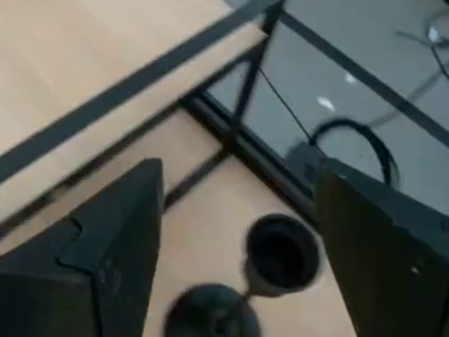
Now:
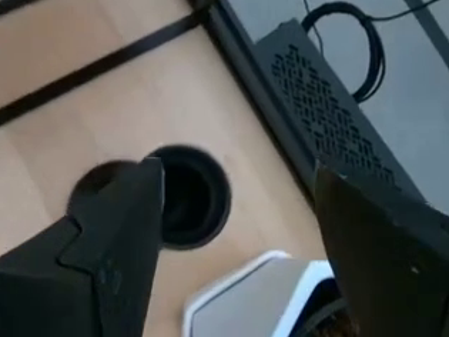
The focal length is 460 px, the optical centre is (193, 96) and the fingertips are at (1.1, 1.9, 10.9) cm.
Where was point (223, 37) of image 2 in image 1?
[255, 160]
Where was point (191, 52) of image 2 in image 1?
[231, 178]
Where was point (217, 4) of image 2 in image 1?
[242, 134]
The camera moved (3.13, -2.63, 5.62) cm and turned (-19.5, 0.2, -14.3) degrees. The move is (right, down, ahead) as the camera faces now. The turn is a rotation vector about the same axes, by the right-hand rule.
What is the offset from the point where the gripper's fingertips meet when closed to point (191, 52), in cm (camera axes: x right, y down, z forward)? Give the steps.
Match in image 1: (231, 178)
Lens distortion: small
Corrected for the turn = (231, 178) rotated by (19.5, -0.2, 14.3) degrees = (227, 28)
Parallax in x = 227 − 191 = 36 px
Pixels from centre = 227 − 193 = 34 px
Depth = (focal length × move right − pixels from centre × move ahead) ÷ parallax = (460 × 3.13 − 34 × 5.62) ÷ 36 = (1439.8 − 191.08) ÷ 36 = 1248.72 ÷ 36 = 34.7 cm
Right of the camera = (x − centre x) × depth ÷ focal length = (191 − 193) × 34.7 ÷ 460 = -0.2 cm
Down from the camera = (y − centre y) × depth ÷ focal length = (52 − 96) × 34.7 ÷ 460 = -3.3 cm
From the fingertips = (right, down, depth) − fingertips = (-0.2, -3.3, 34.7) − (1.1, 1.9, 10.9) = (-1.3, -5.2, 23.8) cm
Between the fingers? no
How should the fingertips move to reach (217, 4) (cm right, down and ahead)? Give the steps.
Match in image 1: (242, 134)
Lens distortion: small
Corrected for the turn = (242, 134) rotated by (19.5, -0.2, 14.3) degrees = (250, -12)
Parallax in x = 250 − 217 = 33 px
Pixels from centre = 250 − 193 = 57 px
Depth = (focal length × move right − pixels from centre × move ahead) ÷ parallax = (460 × 3.13 − 57 × 5.62) ÷ 33 = (1439.8 − 320.34) ÷ 33 = 1119.46 ÷ 33 = 33.9 cm
Right of the camera = (x − centre x) × depth ÷ focal length = (217 − 193) × 33.9 ÷ 460 = 1.8 cm
Down from the camera = (y − centre y) × depth ÷ focal length = (4 − 96) × 33.9 ÷ 460 = -6.8 cm
From the fingertips = (right, down, depth) − fingertips = (1.8, -6.8, 33.9) − (1.1, 1.9, 10.9) = (0.7, -8.7, 23.0) cm
Between the fingers? no
